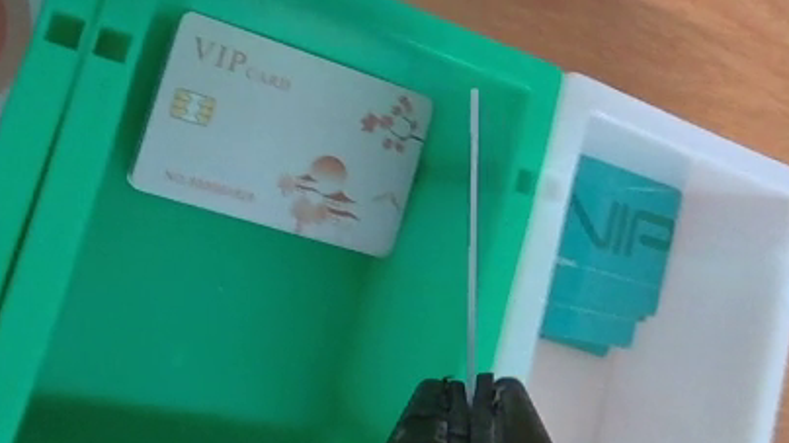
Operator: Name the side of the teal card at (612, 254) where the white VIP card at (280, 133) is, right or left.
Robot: left
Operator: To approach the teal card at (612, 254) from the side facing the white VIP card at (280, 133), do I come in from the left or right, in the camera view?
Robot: left
